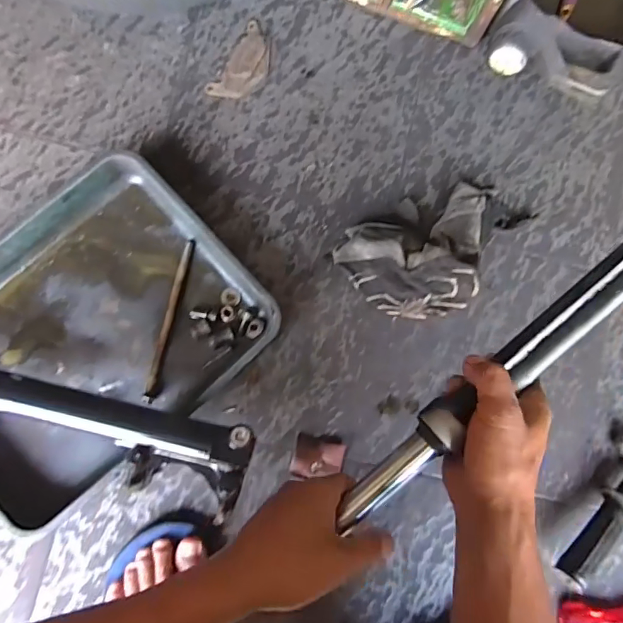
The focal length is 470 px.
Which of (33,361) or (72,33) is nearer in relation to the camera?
(33,361)

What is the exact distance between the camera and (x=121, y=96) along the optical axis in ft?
1.95

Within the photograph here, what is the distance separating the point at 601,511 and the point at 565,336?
30.9 cm

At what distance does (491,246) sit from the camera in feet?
1.93

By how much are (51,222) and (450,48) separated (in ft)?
1.79

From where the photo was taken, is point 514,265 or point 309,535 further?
point 514,265

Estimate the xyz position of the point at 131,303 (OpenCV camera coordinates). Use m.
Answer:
(-0.210, -0.009, 0.561)

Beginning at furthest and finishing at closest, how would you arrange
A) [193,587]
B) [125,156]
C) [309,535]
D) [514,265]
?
[514,265] → [125,156] → [309,535] → [193,587]

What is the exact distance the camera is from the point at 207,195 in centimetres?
58.4

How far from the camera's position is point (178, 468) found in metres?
0.54

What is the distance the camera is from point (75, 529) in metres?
0.53

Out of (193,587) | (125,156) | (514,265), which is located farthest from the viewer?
(514,265)

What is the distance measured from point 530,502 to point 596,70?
0.54 metres

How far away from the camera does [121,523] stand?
0.53 metres

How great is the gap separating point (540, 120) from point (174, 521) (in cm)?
67.9

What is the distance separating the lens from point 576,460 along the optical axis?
1.836 feet

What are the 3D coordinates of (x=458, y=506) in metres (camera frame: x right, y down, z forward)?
(0.111, 0.146, 0.342)

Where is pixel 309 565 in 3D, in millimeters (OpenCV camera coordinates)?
(0, 179, 325)

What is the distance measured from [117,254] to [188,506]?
0.30 meters

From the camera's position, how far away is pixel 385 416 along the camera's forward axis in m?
0.56

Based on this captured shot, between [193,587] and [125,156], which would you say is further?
[125,156]

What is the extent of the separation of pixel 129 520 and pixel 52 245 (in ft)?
1.06

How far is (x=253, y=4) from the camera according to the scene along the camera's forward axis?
0.62 m
